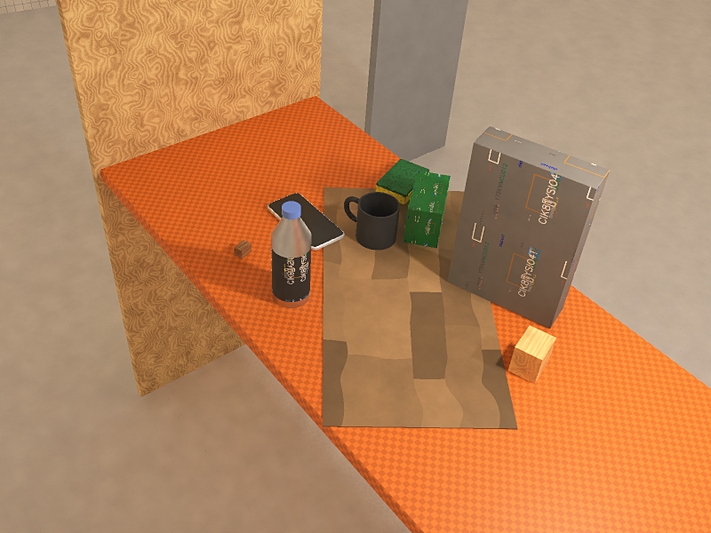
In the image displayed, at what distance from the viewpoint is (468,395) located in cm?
120.1

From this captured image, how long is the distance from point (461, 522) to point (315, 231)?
0.620 m

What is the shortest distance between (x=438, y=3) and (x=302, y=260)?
1588 mm

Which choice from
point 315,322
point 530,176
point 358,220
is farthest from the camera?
point 358,220

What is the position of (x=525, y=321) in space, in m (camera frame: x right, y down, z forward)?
(0.290, 0.093, 1.329)

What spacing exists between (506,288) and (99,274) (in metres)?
1.499

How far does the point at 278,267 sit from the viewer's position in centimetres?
126.4

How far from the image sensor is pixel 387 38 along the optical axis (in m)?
2.491

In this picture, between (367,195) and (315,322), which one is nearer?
(315,322)

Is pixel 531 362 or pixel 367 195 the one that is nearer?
pixel 531 362

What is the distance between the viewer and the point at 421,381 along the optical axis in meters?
1.216

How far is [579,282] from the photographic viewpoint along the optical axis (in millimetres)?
2498

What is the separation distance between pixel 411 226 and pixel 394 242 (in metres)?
0.048

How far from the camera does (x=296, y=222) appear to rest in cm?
122.0

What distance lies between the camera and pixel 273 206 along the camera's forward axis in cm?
150.3

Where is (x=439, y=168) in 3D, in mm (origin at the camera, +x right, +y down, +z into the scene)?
(315, -368, 2919)

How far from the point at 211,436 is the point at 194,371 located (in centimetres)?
22.3

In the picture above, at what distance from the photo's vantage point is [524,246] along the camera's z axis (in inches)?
49.07

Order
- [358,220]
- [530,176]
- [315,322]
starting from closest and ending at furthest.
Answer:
[530,176], [315,322], [358,220]

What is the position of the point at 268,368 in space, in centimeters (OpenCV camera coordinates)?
(-13.9, 16.3, 124.8)

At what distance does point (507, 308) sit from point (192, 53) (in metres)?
0.799

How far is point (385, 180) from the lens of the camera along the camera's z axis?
5.103 feet

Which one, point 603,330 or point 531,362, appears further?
point 603,330
